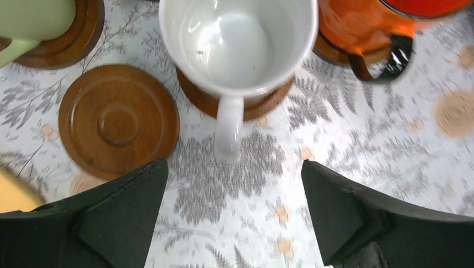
### fingertips to the brown coaster at (119,116) under 9.5cm?
No.

### Sideways adjustment for the white cup at (239,42)? Measure in centimeters.
My estimate is 0.3cm to the right.

